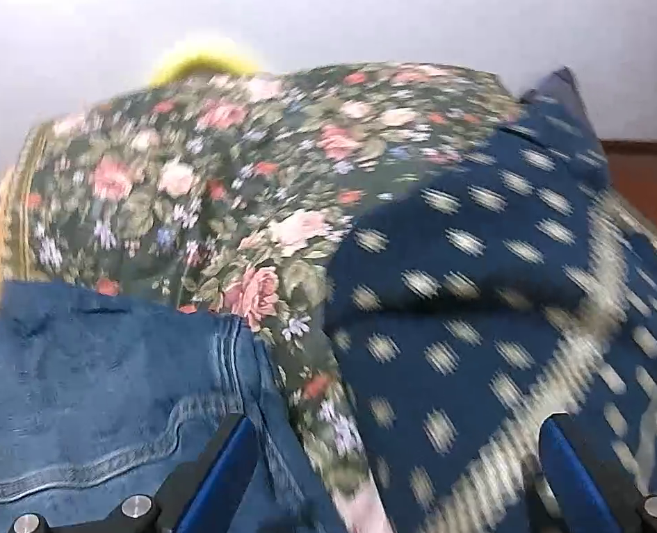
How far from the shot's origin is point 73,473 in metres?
0.17

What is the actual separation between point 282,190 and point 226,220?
65mm

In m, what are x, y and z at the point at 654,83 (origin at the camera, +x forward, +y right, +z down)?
(1.329, 1.358, -0.854)

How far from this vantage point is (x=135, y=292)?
0.37m

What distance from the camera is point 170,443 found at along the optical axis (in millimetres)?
179

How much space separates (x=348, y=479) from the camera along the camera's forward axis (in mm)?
209

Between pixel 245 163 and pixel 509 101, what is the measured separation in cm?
41.2

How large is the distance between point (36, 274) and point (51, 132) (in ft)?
0.70

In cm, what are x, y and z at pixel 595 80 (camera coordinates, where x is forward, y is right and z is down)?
(130.7, 99.1, -76.1)

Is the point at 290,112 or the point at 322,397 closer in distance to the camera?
the point at 322,397

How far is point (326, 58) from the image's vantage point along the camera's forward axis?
3.819 feet

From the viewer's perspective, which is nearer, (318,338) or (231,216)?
(318,338)

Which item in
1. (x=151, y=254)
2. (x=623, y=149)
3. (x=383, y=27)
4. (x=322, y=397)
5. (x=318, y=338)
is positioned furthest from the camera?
(x=623, y=149)

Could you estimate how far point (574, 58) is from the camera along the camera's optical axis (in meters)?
1.24

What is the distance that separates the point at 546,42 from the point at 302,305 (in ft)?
4.60

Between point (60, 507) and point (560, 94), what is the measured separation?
4.907 ft

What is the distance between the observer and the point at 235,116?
48.8 cm

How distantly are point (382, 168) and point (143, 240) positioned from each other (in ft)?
0.78

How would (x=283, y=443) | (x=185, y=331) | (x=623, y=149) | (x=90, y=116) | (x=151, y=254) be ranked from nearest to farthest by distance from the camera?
(x=283, y=443)
(x=185, y=331)
(x=151, y=254)
(x=90, y=116)
(x=623, y=149)

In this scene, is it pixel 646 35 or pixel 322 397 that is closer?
pixel 322 397

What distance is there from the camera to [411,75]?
53.4 centimetres

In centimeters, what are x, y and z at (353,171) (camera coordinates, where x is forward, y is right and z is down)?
(41.4, 2.3, -9.4)

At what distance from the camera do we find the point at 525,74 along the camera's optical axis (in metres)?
1.28
